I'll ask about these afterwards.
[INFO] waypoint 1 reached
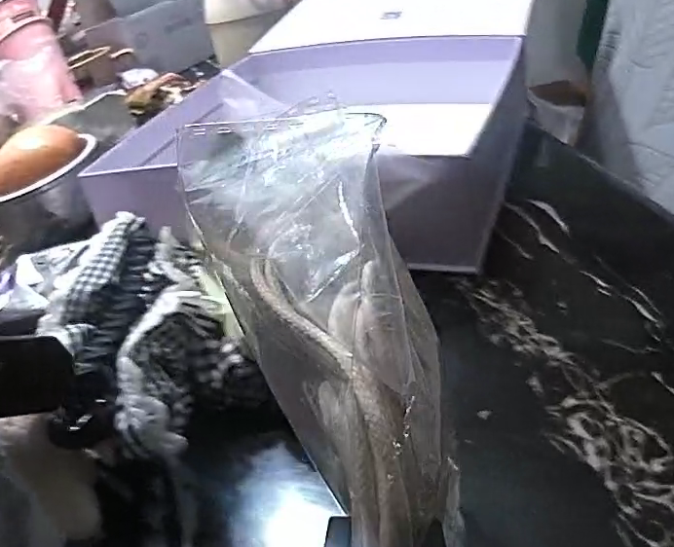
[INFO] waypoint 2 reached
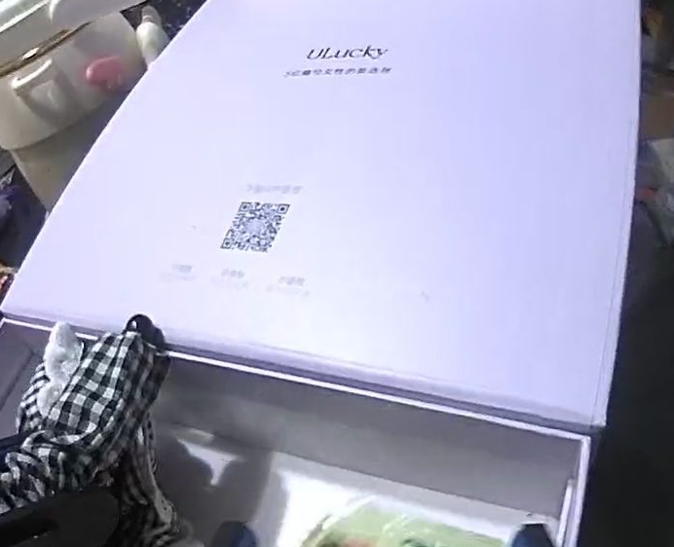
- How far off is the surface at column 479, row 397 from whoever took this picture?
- 5.5 inches.
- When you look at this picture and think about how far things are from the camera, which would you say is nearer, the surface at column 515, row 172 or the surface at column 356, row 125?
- The surface at column 515, row 172.
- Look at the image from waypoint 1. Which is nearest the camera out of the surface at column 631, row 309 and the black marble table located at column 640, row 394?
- The black marble table located at column 640, row 394.
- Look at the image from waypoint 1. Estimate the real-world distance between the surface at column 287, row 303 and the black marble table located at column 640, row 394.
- 6.0 inches.
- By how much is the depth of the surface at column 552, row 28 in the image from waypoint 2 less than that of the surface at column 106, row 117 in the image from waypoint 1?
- 11.8 inches.
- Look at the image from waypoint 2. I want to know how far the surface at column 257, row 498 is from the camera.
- 7.7 inches.
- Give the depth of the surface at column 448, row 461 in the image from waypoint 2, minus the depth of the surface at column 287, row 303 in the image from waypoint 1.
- 2.2 inches.
